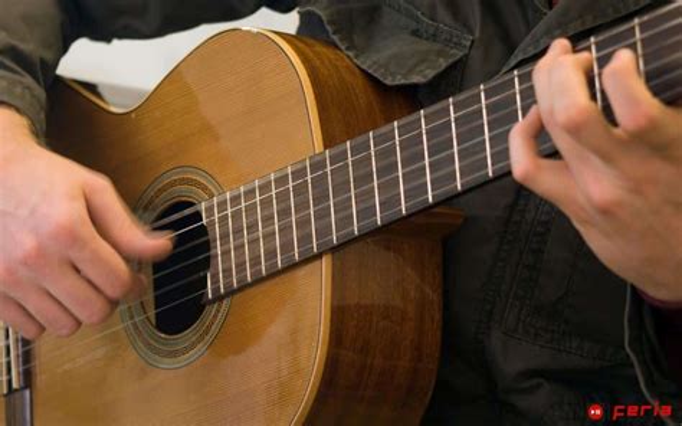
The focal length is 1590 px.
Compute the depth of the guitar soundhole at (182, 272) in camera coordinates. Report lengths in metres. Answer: Around 1.004 metres
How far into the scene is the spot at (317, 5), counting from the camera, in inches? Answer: Around 41.4 inches
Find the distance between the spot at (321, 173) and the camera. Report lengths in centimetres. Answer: Around 92.2 centimetres
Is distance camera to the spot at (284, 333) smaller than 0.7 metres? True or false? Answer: False
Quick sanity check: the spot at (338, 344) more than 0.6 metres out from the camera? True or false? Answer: True
